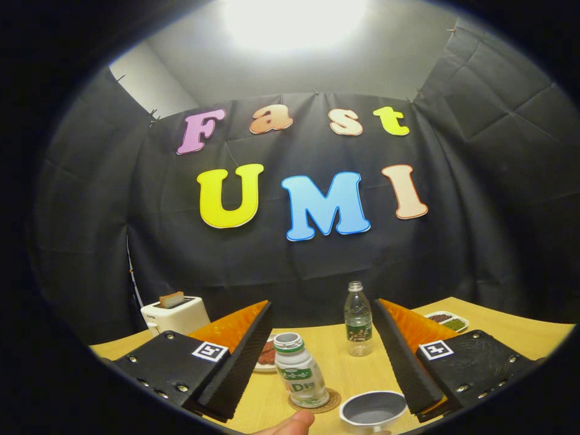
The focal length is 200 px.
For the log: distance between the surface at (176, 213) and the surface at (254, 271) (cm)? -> 46.9 centimeters
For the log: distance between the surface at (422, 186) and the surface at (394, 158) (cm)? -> 20.5 centimeters
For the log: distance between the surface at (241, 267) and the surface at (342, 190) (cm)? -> 54.6 centimeters
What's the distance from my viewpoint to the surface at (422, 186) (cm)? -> 76.9 centimeters
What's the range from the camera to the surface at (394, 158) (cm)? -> 82.1 centimeters
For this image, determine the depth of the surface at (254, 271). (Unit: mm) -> 740 millimeters
